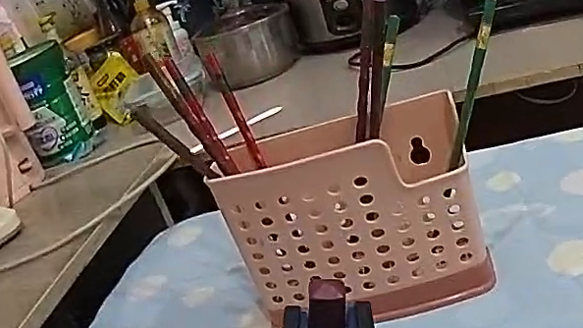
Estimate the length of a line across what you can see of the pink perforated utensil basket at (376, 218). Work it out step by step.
True span ≈ 17.9 cm
Edge pixels: (241, 252), (471, 190)
Span in pixels = √((471 - 241)² + (252 - 190)²) = 238 px
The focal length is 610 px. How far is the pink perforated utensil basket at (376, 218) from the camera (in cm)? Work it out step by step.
Distance from the camera = focal length × true span / span in pixels = 610 × 17.9 / 238 = 45.9 cm
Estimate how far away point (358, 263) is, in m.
0.451
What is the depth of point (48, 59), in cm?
94.3
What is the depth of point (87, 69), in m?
1.169
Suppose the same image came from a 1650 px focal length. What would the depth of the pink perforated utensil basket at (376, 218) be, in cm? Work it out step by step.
Distance from the camera = focal length × true span / span in pixels = 1650 × 17.9 / 238 = 124.1 cm
